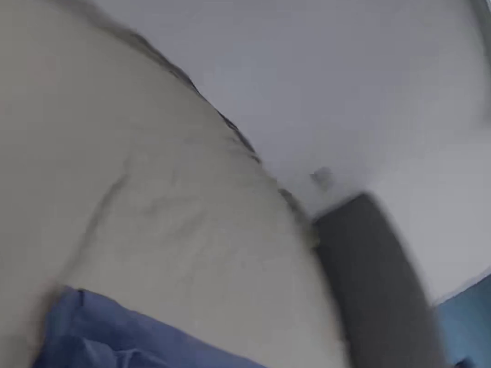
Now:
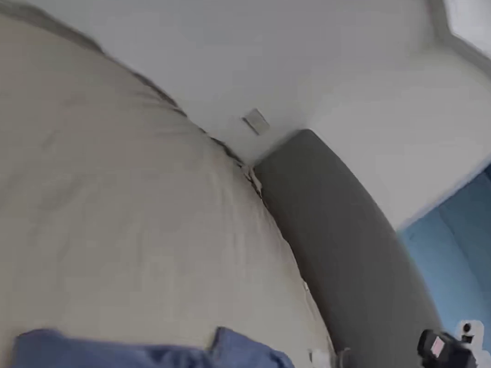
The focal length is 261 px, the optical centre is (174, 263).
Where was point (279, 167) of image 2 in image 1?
[337, 225]
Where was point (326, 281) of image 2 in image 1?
[364, 342]
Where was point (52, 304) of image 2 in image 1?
[185, 321]
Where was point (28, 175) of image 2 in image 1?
[165, 207]
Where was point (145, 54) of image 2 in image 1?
[232, 99]
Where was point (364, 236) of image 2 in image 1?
[406, 304]
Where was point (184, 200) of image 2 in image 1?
[266, 249]
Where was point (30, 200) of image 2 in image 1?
[168, 230]
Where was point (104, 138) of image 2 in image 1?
[211, 182]
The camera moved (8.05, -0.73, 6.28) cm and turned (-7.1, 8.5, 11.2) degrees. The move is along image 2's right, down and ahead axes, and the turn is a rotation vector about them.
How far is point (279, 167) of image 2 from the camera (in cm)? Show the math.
Same point in image 1: (337, 225)
Lens distortion: too large to triangulate
Depth by eye: about 140.8 cm
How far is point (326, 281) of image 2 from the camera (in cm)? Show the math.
Same point in image 1: (364, 342)
Lens distortion: too large to triangulate
Depth by eye: about 107.0 cm
